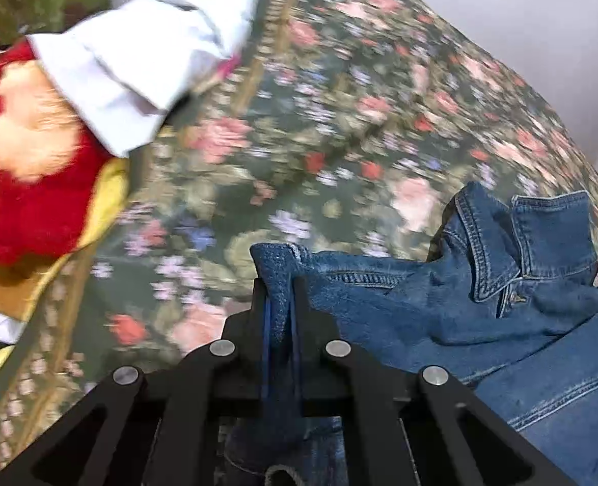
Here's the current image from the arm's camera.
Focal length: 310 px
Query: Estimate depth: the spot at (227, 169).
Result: 21.7 cm
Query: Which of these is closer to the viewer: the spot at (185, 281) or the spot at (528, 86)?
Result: the spot at (185, 281)
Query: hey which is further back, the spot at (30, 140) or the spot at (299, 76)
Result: the spot at (299, 76)
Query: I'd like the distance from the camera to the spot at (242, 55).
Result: 34.0 cm
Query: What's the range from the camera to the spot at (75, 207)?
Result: 23.5 cm
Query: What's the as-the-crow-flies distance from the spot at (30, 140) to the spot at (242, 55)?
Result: 27.2 cm
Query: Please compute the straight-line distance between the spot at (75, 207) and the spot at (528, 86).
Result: 79.8 cm
